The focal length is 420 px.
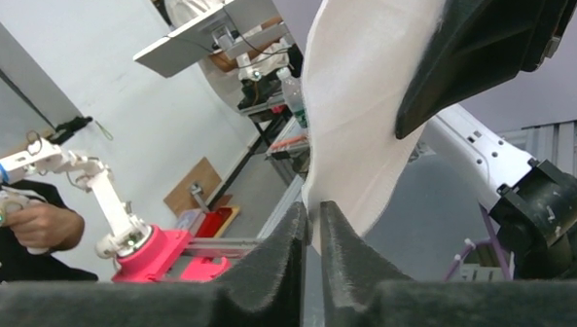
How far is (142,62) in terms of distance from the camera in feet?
3.76

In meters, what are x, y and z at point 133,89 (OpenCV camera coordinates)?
(-0.933, -0.452, 2.628)

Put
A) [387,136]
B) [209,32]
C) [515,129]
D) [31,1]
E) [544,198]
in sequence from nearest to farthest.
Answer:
[387,136]
[544,198]
[515,129]
[209,32]
[31,1]

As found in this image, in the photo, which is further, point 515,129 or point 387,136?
point 515,129

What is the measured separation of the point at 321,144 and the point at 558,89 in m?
0.67

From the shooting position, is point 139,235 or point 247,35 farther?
point 247,35

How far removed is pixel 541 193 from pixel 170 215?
8.382 feet

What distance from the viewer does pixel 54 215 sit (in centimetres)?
93.5

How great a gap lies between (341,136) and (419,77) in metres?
0.04

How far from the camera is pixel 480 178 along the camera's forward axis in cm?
45.0

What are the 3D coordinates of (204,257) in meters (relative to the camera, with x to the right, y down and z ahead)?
(-0.183, 0.207, 0.945)

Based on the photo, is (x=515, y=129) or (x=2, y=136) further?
(x=2, y=136)

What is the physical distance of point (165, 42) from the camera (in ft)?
3.63

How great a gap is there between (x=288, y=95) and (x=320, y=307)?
1100mm

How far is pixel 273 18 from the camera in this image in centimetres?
112.1

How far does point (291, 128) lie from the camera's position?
4.421 ft

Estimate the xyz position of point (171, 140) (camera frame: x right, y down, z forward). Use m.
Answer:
(-0.752, -0.149, 2.799)

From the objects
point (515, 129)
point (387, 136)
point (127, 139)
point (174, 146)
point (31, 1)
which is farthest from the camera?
point (174, 146)

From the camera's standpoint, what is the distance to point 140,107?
2653 mm

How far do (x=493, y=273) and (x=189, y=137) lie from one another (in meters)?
2.58

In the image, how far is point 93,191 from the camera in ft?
3.12

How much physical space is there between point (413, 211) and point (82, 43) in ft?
7.55

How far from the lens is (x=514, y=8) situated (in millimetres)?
168
